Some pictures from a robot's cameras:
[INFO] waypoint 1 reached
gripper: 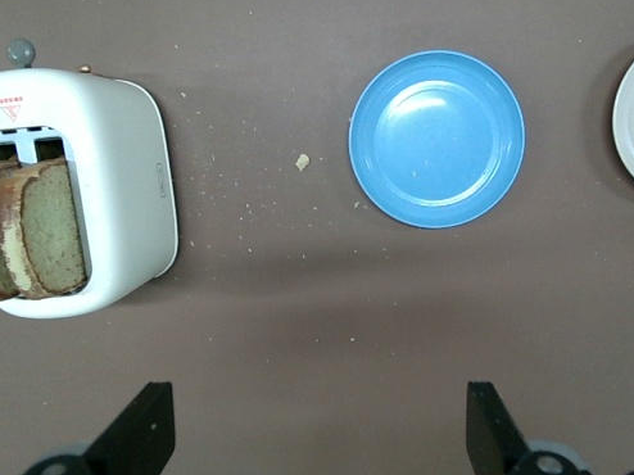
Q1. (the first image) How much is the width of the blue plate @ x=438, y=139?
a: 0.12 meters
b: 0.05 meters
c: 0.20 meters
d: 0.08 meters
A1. c

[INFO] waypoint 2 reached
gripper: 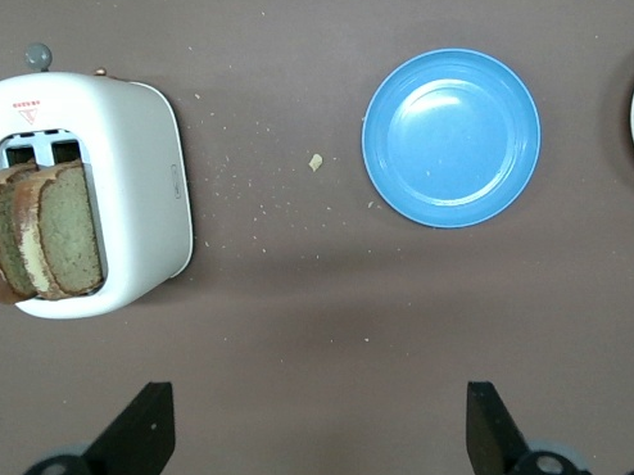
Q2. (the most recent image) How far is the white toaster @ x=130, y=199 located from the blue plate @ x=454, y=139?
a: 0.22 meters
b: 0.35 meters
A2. b

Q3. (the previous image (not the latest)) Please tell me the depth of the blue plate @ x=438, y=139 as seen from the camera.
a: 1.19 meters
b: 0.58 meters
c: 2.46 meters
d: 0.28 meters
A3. b

